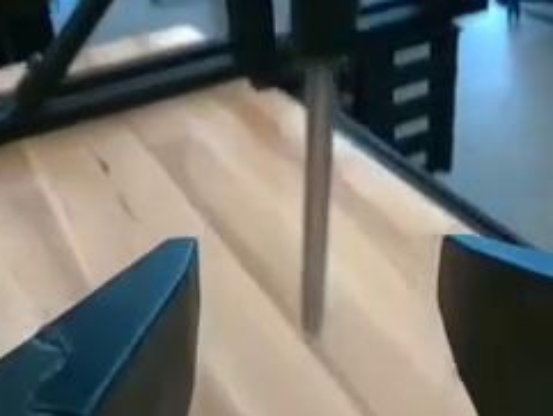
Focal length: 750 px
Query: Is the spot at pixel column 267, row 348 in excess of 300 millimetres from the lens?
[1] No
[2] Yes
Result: [2]
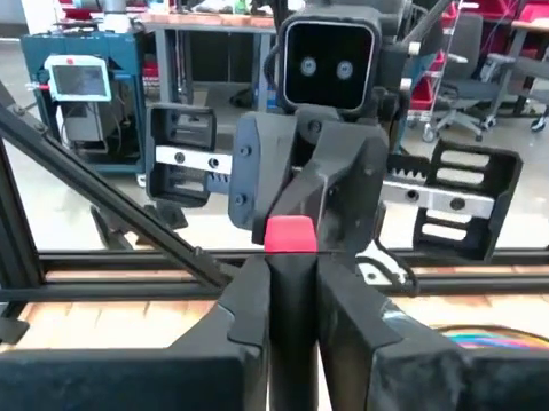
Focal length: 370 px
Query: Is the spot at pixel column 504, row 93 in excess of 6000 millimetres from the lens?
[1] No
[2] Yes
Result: [1]
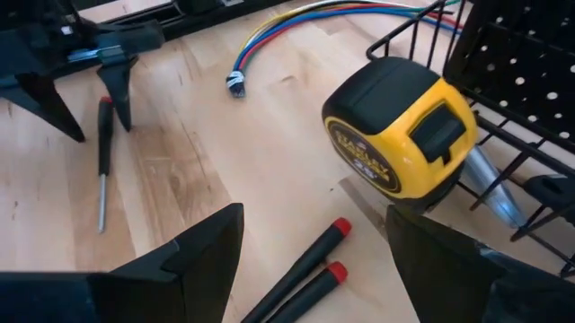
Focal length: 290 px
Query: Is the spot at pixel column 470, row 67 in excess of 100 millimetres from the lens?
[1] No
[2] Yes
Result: [2]
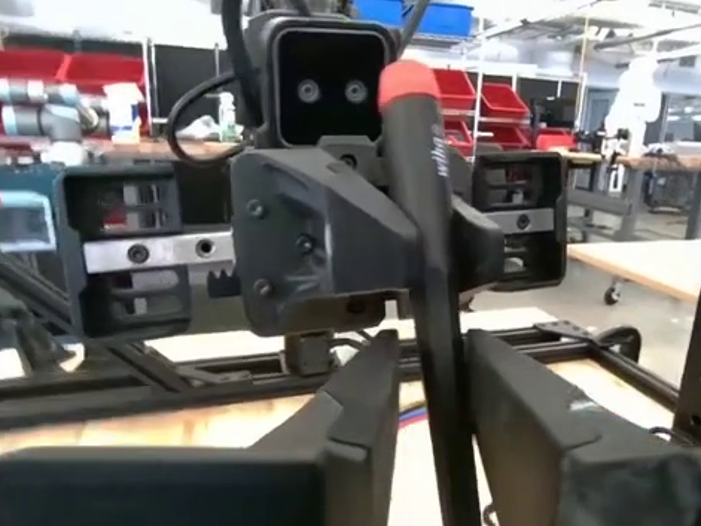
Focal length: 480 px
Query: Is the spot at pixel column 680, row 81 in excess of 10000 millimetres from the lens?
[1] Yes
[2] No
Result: [2]
